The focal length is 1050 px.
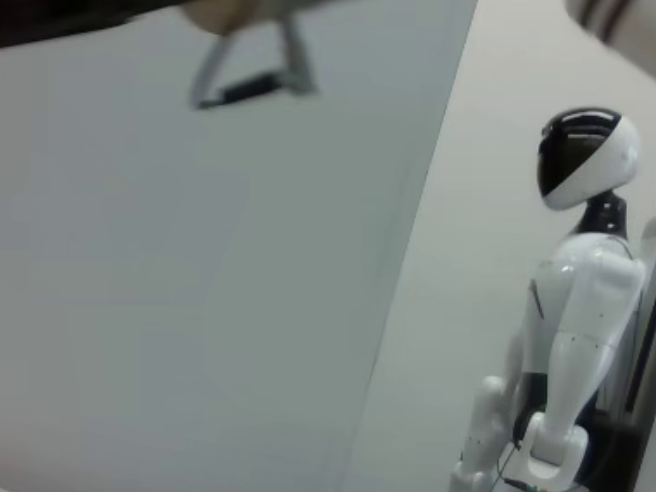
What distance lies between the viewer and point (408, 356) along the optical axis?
2.637 meters

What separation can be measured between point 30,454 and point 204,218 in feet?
0.813

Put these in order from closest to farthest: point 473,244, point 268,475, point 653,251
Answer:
point 268,475 → point 653,251 → point 473,244

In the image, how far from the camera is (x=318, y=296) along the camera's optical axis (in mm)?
848

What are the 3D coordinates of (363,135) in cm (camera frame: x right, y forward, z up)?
(2.8, 84.9, 8.8)

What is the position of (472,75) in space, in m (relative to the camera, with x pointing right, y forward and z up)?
(0.357, 2.691, 0.426)

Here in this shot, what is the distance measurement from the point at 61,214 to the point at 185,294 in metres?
0.126

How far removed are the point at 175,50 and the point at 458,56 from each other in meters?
0.227

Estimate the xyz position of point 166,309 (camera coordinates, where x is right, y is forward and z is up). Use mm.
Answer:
(-133, 859, -53)

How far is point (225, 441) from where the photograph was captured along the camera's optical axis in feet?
2.786

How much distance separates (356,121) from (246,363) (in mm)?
215

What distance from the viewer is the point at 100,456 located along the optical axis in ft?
2.814

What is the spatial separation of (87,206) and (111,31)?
0.145 meters

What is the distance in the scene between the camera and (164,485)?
33.52 inches

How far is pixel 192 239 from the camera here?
0.859m

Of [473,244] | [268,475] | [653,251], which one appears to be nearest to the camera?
[268,475]

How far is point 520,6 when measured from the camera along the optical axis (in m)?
2.693

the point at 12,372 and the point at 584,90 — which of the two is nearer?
the point at 12,372

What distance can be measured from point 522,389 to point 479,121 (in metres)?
0.845

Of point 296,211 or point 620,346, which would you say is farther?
point 620,346

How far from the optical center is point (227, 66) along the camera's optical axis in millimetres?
859

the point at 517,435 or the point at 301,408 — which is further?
the point at 517,435

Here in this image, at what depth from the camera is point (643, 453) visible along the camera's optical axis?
2006 millimetres
